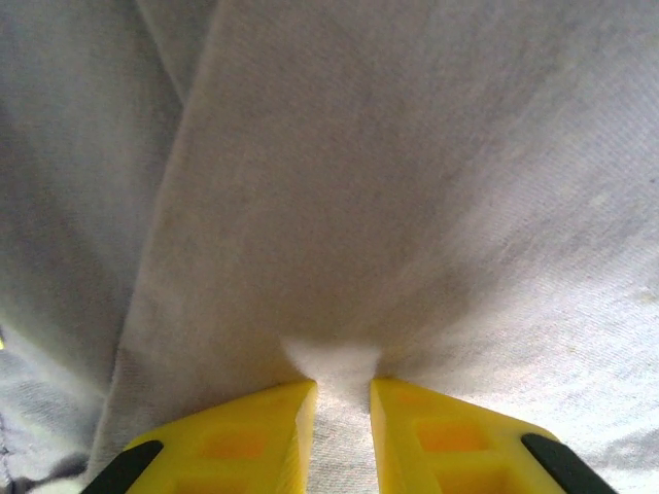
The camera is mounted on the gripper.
**Range to the cloth located at (391, 185)?
A: 0.8 inches
B: 4.0 inches
C: 1.4 inches
D: 2.4 inches**
D: 2.4 inches

**How far does point (162, 360) lie from the point of view of this shot?
A: 3.0 inches
B: 8.2 inches
C: 5.0 inches**
A: 3.0 inches

**Is point (363, 231) less than 1.4 inches out from the lens?
A: Yes
B: No**
B: No

**How far off is point (574, 250) from whoever took this picture?
A: 0.7 inches
B: 1.4 inches
C: 2.8 inches**
C: 2.8 inches

**what is distance of point (185, 435) to the camera
A: 2.6 inches
B: 4.2 inches
C: 1.6 inches**
A: 2.6 inches

